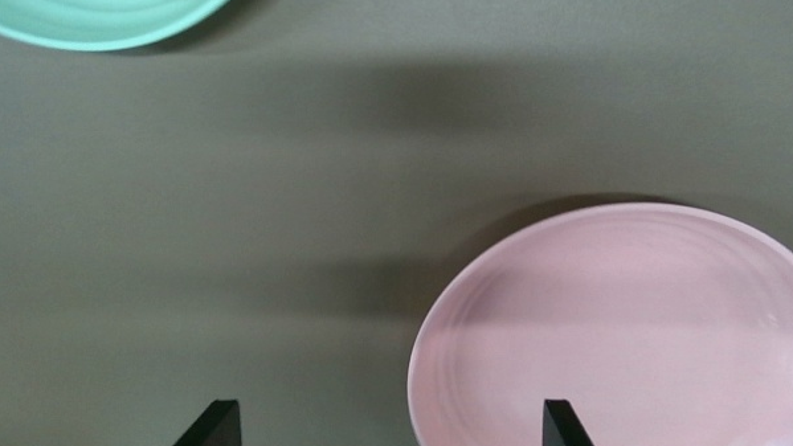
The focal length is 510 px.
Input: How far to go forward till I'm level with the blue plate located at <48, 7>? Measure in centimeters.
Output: Roughly 5.3 cm.
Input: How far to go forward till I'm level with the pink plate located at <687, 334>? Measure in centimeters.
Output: Roughly 8.8 cm.
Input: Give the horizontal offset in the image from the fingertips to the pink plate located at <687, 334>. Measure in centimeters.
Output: 14.0 cm to the right.
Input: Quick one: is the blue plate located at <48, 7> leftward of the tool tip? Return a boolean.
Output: True
